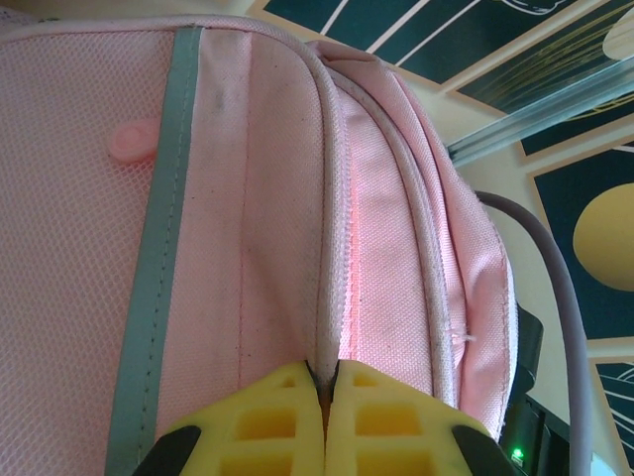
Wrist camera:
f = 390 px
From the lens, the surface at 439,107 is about 0.62 m away.
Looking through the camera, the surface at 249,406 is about 0.07 m away.
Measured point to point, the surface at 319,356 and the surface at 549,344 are 0.78 m apart.
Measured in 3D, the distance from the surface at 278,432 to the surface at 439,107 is 0.64 m.
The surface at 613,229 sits 0.65 m from the camera.
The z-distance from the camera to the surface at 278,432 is 0.07 m.
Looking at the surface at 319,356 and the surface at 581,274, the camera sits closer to the surface at 319,356.
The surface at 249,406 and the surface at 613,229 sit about 0.78 m from each other.
